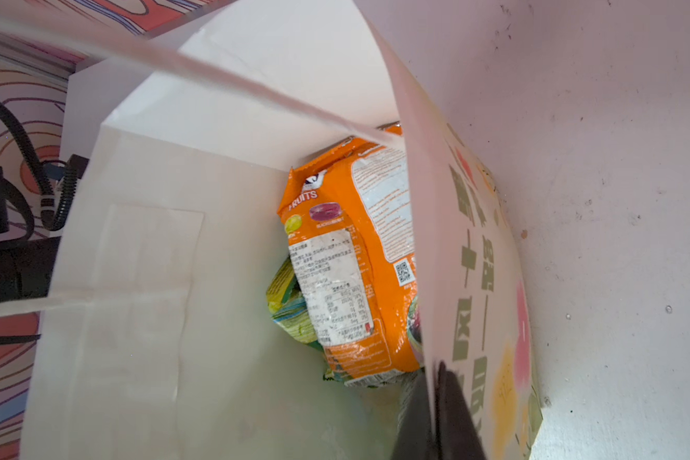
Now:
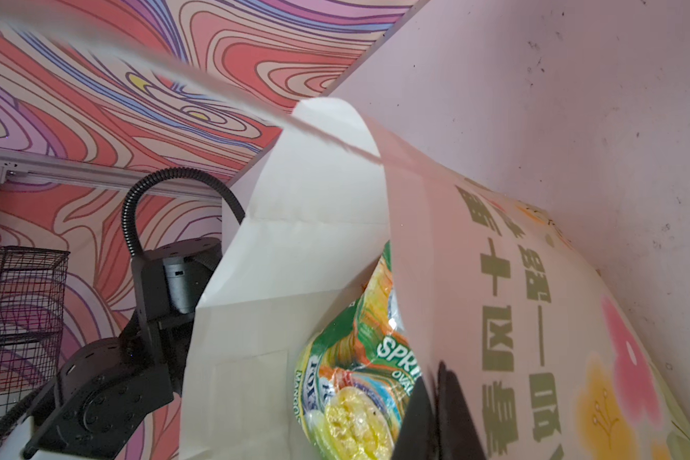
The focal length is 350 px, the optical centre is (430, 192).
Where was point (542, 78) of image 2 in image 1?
[508, 44]
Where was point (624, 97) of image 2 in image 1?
[577, 83]
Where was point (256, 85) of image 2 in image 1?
out of view
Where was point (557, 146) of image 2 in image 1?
[510, 112]
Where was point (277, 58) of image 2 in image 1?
out of view
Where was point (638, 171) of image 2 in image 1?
[576, 151]
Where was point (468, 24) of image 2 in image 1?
out of view
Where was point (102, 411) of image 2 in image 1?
moved
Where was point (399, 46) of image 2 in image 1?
out of view
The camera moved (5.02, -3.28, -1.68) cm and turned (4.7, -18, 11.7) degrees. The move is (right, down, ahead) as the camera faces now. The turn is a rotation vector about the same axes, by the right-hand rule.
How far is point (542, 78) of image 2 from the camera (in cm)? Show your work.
Same point in image 1: (508, 44)
Lens distortion: small, but non-square pixels can throw off triangulation
Estimated depth ~ 36.0 cm
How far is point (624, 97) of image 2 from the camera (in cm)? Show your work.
Same point in image 1: (577, 83)
Lens distortion: small
Without the rotation = (577, 83) rotated by (-4.7, 18, -11.7) degrees = (694, 51)
Shift in x = 694 - 624 = 70 px
Pixels from centre = 694 - 430 = 264 px
Depth = (focal length * move right - pixels from centre * move ahead) / shift = (350 * 5.02 - 264 * (-1.68)) / 70 = (1757 - (-443.52)) / 70 = 2200.52 / 70 = 31.4 cm
